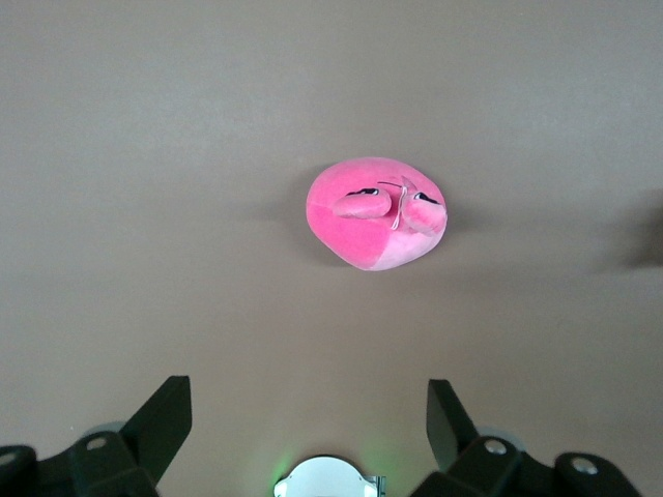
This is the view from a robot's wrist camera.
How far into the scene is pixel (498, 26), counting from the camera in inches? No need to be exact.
21 inches
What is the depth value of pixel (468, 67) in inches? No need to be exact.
21 inches
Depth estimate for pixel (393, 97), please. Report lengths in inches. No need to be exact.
22 inches
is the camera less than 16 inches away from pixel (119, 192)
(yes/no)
No
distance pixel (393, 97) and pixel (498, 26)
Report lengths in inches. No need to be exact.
6 inches
